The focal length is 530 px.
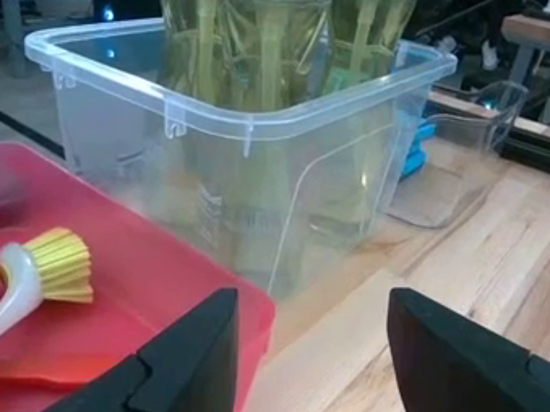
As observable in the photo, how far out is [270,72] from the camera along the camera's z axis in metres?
0.306

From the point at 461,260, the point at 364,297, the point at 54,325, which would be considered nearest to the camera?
the point at 54,325

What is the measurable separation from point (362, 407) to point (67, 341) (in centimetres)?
17.5

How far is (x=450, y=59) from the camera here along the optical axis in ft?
1.256

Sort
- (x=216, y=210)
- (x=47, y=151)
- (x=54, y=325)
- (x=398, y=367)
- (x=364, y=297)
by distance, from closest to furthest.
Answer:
(x=398, y=367) < (x=216, y=210) < (x=54, y=325) < (x=364, y=297) < (x=47, y=151)

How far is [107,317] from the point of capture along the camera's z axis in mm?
328

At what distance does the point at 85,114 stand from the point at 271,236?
12.8 cm

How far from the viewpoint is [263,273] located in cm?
31.4

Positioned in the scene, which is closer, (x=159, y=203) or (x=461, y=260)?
(x=159, y=203)

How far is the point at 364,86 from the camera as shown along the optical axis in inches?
11.57

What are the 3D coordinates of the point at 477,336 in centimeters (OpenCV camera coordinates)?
(3.1, 2.0, 8.1)

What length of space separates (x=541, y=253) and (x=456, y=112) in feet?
1.175

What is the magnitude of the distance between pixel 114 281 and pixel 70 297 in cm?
3.4

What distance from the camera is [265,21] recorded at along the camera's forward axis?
289 millimetres

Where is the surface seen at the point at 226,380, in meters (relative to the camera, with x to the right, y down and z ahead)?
(-0.008, 0.030, 0.088)

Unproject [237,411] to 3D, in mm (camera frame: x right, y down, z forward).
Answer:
(-19, 104, 262)

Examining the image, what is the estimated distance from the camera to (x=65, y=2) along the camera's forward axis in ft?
12.354

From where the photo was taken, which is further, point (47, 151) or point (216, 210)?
point (47, 151)

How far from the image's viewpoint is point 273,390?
29.6cm

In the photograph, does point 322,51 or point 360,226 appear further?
point 360,226

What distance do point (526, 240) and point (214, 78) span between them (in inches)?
12.81

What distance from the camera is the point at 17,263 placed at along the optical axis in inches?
12.12

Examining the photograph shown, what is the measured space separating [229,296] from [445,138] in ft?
2.102
